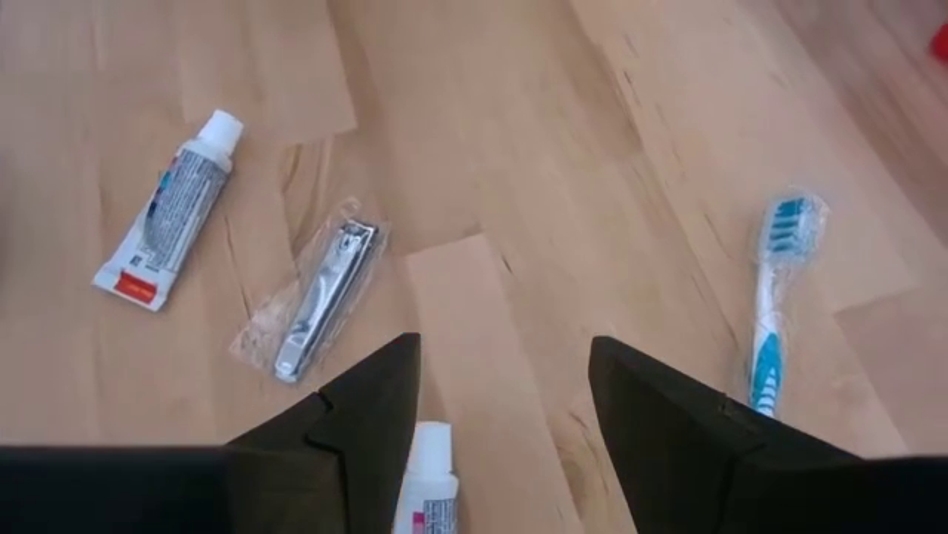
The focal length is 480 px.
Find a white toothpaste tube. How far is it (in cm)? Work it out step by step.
Pixel: (165, 203)
Edge pixels: (126, 298), (220, 111)
Size in pixels = √((220 - 126)² + (298 - 111)²) = 209 px
Physical size ≈ 10.0 cm
Distance from the camera = focal length · physical size / size in pixels = 480 · 10.0 / 209 = 23.0 cm
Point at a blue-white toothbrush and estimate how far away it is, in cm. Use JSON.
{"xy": [772, 303], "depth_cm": 21.3}
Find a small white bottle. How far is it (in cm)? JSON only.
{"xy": [430, 497], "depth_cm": 17.8}
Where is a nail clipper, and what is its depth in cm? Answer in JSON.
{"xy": [316, 303], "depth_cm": 21.8}
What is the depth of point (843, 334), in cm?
21.2
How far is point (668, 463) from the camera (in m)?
0.073
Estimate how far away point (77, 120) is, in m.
0.265
